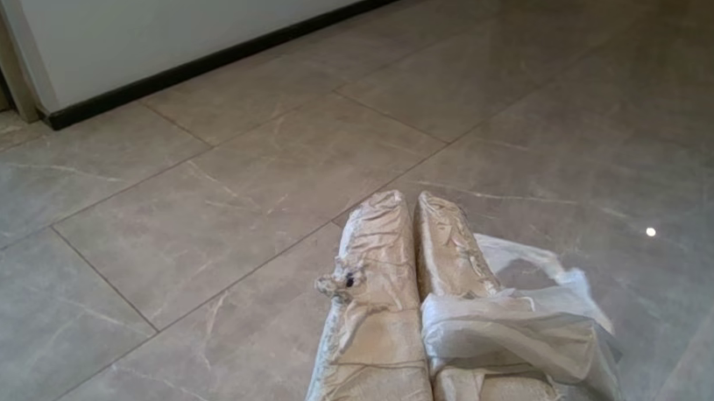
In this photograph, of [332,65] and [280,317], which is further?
[332,65]

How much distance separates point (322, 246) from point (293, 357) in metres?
0.276

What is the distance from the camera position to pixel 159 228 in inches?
46.54

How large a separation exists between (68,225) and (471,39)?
4.702 feet

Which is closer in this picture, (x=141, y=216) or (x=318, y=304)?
(x=318, y=304)

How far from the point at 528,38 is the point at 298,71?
84.2 centimetres

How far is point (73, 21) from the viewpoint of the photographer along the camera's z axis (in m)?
1.433

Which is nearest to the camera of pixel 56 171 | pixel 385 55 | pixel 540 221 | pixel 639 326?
pixel 639 326

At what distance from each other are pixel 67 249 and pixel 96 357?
30.9cm

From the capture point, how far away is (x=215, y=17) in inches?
68.14

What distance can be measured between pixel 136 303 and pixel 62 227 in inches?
12.12

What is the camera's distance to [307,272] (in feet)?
3.521

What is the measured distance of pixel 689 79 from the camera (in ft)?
5.884

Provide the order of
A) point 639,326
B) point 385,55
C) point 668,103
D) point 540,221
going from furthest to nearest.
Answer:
point 385,55
point 668,103
point 540,221
point 639,326

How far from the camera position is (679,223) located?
1.221m

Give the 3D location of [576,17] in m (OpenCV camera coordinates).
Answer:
(0.842, -0.697, 2.213)

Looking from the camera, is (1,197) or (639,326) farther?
(1,197)

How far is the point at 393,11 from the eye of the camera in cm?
221.7

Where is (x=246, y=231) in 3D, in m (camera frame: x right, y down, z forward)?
(-0.231, 0.067, 1.174)

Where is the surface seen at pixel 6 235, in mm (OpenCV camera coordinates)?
(-727, 73, 1163)

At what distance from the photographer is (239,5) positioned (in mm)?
1778

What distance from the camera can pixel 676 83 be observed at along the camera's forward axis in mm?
1768

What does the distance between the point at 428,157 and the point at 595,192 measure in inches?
15.67
